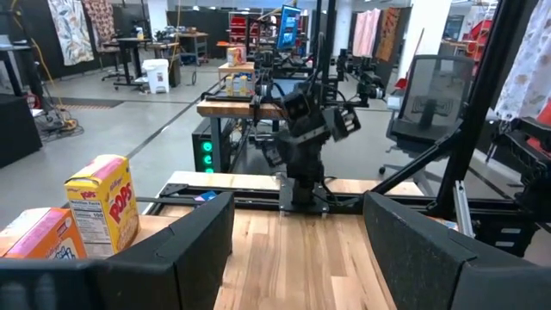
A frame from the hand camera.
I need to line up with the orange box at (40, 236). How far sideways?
left 8.3 inches
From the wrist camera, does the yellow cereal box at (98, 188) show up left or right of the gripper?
left
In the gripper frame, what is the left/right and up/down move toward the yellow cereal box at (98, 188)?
left 8.5 inches, down 3.4 inches
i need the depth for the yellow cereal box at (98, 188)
12.5 inches
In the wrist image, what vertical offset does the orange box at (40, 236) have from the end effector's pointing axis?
down 3.5 inches
